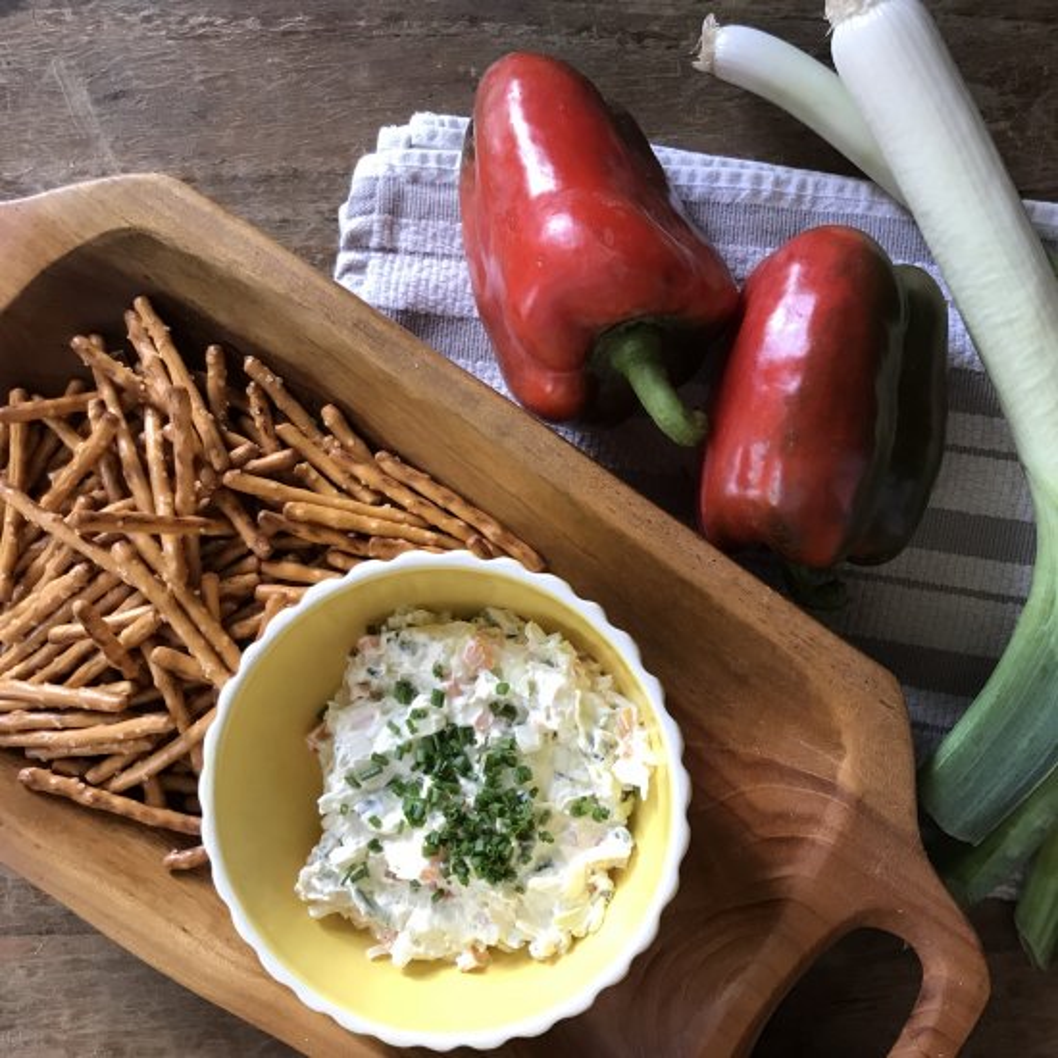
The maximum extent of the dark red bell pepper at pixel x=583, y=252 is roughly 12cm.
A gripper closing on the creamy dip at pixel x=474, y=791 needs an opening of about 10cm.
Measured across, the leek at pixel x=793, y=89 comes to 2cm.
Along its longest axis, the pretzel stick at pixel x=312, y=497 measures 6cm.
